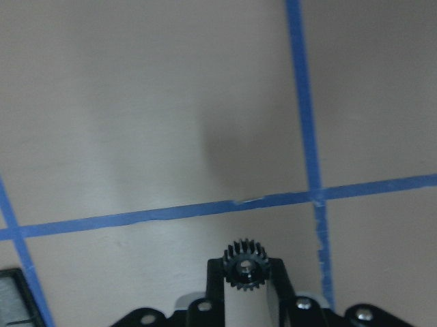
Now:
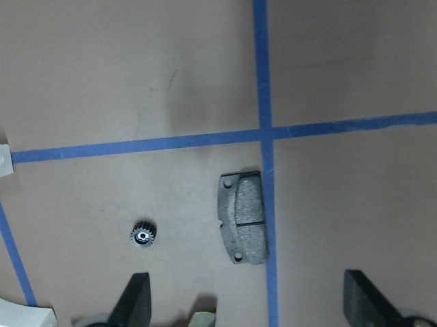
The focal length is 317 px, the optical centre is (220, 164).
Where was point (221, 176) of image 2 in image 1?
out of view
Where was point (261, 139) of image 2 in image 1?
[11, 239]
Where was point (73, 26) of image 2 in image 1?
out of view
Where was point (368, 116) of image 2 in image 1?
[113, 212]
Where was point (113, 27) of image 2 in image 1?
out of view
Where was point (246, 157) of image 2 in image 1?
[1, 256]
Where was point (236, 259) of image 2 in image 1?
out of view
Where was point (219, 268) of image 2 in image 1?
out of view
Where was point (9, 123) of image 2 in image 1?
out of view
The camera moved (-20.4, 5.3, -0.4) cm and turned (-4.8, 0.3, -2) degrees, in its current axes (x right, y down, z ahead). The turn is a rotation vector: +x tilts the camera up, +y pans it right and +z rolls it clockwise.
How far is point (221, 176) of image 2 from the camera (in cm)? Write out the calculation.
In image 1: out of view, so can't triangulate
Depth ≈ 27.0 cm
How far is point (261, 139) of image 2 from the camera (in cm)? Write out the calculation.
In image 1: (11, 239)
Lens distortion: small
Corrected for the turn = (11, 239) rotated by (4.8, -0.3, 2) degrees = (10, 204)
Parallax in x = 10 − 261 = -251 px
Pixels from centre = 10 − 220 = -210 px
Depth = (focal length × move right − pixels from centre × move ahead) ÷ parallax = (317 × (-20.4) − (-210) × (-0.4)) ÷ (-251) = (-6466.8 − 84) ÷ (-251) = -6550.8 ÷ (-251) = 26.1 cm
